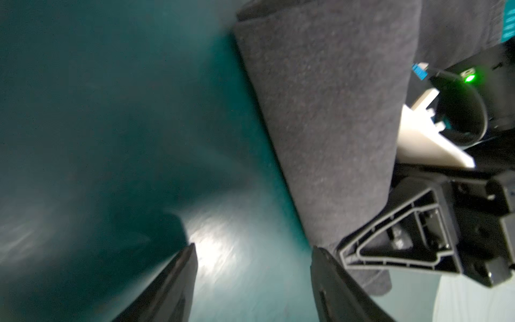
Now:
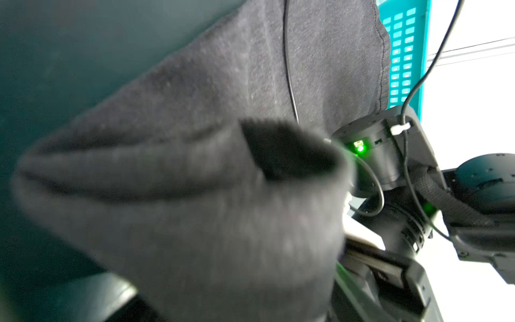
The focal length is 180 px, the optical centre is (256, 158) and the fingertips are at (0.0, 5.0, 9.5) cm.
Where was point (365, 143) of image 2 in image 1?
[478, 69]
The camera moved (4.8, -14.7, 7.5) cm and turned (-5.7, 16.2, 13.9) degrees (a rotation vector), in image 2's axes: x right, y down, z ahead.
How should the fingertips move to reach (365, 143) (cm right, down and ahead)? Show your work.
Same point in image 1: (478, 69)
Lens distortion: small
Without the rotation = (478, 69) rotated by (5.7, -16.2, -13.9) degrees = (367, 32)
Disparity in y = 32 - 143 = -111 px
Pixels from centre = 32 - 158 = -126 px
Depth = (focal length · move down - pixels from centre · move ahead) / disparity = (180 · (-14.7) - (-126) · 7.5) / (-111) = (-2646 - (-945)) / (-111) = -1701 / (-111) = 15.3 cm
Right of the camera = (x - centre x) · depth / focal length = (365 - 256) · 15.3 / 180 = 9.3 cm
Down from the camera = (y - centre y) · depth / focal length = (143 - 158) · 15.3 / 180 = -1.3 cm
From the fingertips = (right, down, depth) - fingertips = (9.3, -1.3, 15.3) - (0.0, 5.0, 9.5) = (9.3, -6.3, 5.8) cm
Would the fingertips close on that exact spot? no
